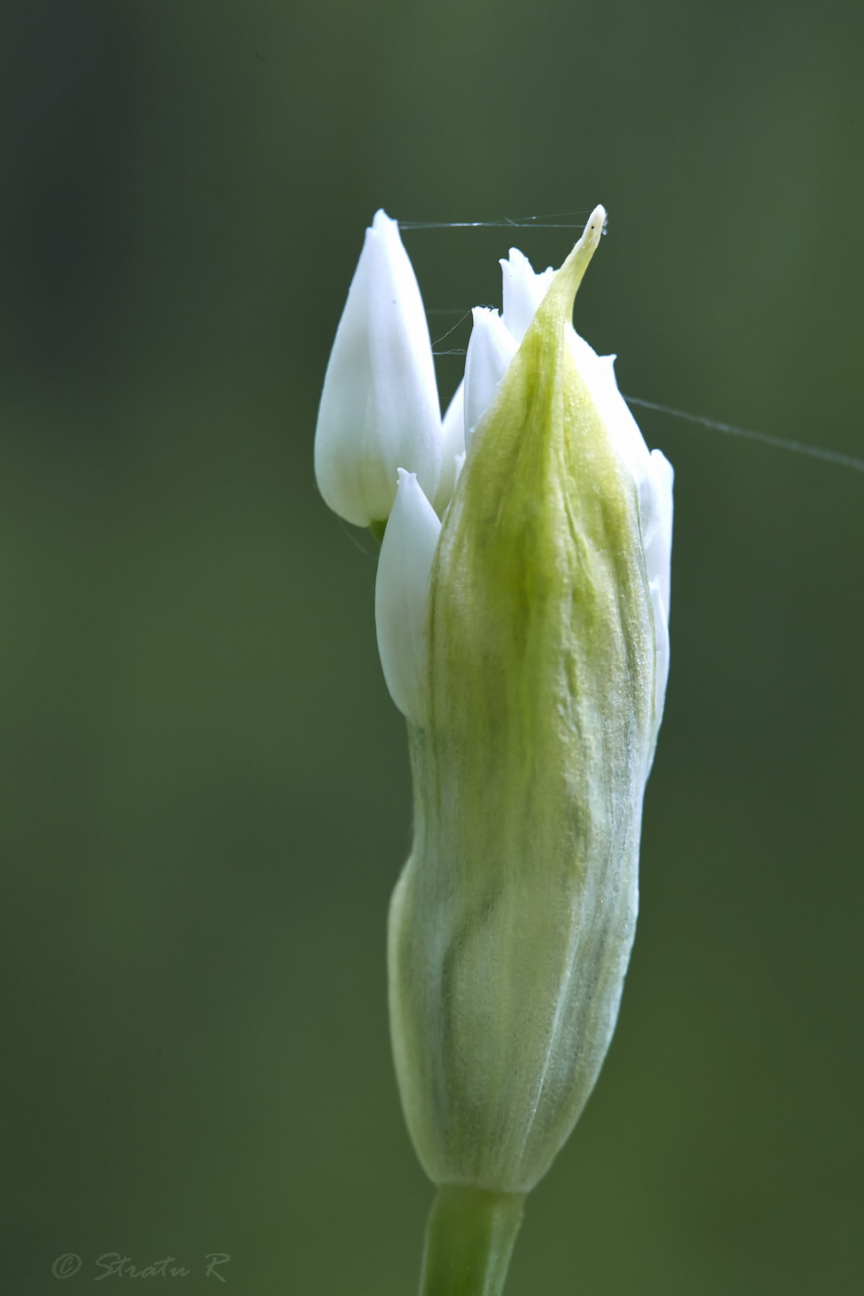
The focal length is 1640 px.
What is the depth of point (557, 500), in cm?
5.1
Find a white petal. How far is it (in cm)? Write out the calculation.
Pixel: (378, 388)
Edge pixels: (365, 525), (388, 217)
Apparent span = sqrt((388 - 365)**2 + (525 - 217)**2) = 309 px
Actual span ~ 1.1 cm
Depth = focal length * actual span / apparent span = 1640 * 1.1 / 309 = 5.8 cm
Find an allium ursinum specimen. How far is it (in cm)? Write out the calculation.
Pixel: (521, 729)
Edge pixels: (468, 1289), (592, 216)
Apparent span = sqrt((592 - 468)**2 + (1289 - 216)**2) = 1080 px
Actual span ~ 3.5 cm
Depth = focal length * actual span / apparent span = 1640 * 3.5 / 1080 = 5.3 cm
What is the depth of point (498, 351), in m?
0.052
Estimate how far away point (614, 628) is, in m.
0.052
